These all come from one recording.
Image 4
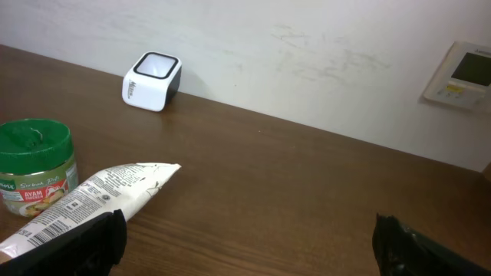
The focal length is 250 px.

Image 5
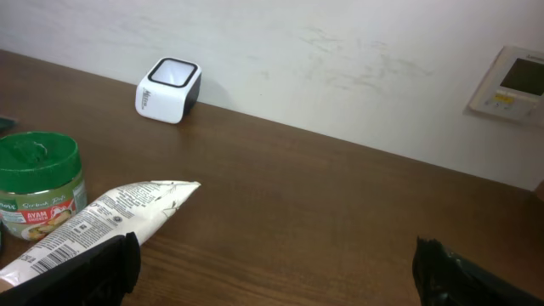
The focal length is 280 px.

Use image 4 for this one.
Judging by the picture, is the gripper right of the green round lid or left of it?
right
